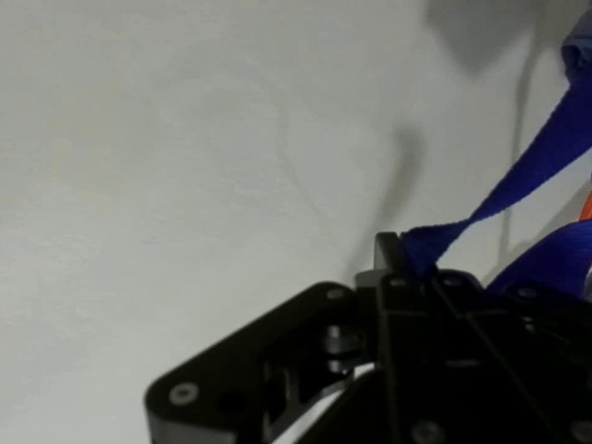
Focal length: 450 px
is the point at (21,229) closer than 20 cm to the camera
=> No
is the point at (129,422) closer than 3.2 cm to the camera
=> No
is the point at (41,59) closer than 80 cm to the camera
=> Yes
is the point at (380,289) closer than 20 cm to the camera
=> Yes
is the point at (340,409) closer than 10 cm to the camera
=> Yes
